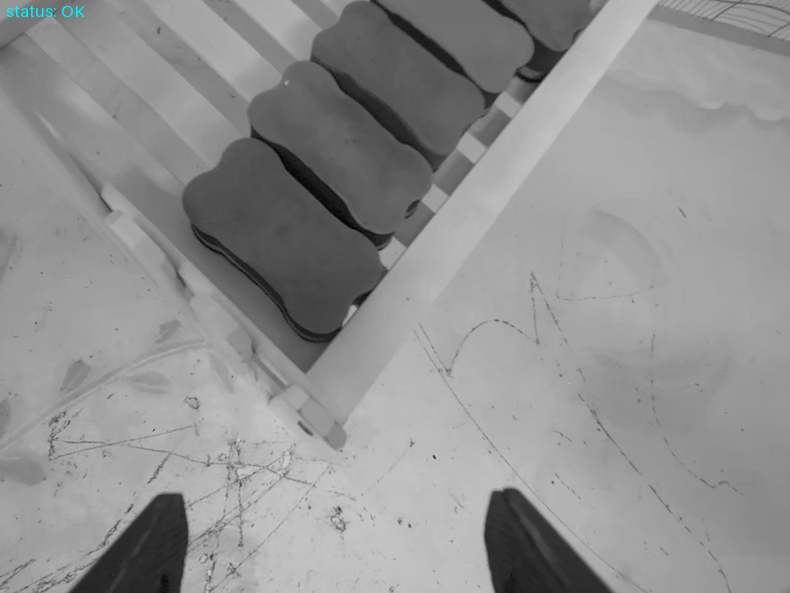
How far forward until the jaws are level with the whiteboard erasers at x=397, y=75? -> 5.1 inches
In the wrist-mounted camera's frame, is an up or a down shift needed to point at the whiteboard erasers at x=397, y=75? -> up
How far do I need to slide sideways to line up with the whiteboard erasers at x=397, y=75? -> right 1.0 inches
